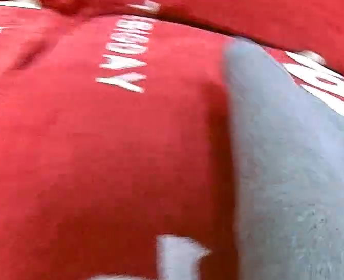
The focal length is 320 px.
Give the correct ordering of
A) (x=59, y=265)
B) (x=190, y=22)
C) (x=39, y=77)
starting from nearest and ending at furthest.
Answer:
(x=59, y=265) → (x=39, y=77) → (x=190, y=22)

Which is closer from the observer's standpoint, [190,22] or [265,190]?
[265,190]

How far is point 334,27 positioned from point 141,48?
25.7cm

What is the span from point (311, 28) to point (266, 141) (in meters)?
0.313

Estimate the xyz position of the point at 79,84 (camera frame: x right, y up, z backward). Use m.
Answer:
(-0.076, 0.048, -0.254)

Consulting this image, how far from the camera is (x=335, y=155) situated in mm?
157

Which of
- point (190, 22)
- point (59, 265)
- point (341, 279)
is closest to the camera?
point (341, 279)

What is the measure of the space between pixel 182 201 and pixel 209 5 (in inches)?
12.21

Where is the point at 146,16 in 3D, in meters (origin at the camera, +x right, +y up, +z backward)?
(-0.040, 0.169, -0.409)

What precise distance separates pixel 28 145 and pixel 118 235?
9.2cm

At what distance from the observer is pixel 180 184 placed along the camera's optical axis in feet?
0.586

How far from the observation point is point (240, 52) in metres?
0.230

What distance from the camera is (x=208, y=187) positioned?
179 mm

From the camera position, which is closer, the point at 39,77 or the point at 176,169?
the point at 176,169

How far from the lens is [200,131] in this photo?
218mm

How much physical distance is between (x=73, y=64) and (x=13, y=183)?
0.150 m

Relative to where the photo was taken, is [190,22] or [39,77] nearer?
[39,77]

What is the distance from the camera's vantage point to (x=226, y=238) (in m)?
0.155

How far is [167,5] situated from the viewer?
39.7 cm

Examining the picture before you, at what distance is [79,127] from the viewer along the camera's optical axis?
20.9cm

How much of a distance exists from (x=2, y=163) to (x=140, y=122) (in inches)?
3.76

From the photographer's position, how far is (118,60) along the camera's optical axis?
0.296 m

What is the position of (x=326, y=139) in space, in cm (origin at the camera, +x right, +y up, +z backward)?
(8.6, 0.3, -16.5)
